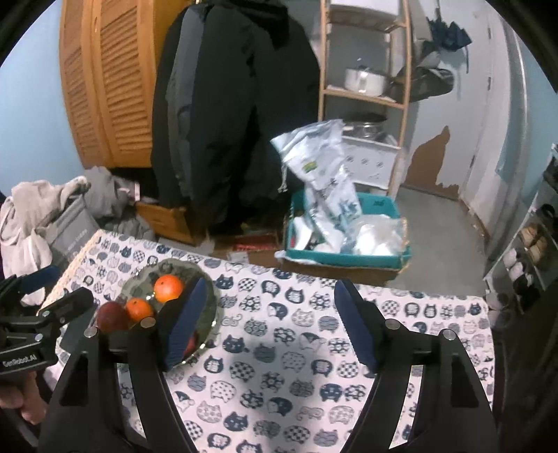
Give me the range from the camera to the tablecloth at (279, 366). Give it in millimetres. around 307 millimetres
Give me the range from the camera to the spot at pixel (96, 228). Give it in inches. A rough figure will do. around 23 inches
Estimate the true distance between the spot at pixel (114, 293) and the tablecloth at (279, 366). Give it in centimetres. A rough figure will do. around 42 centimetres
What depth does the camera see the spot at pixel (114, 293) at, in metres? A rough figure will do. around 0.41 metres
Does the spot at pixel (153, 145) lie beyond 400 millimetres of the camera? yep
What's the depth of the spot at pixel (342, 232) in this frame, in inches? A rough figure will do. around 23 inches
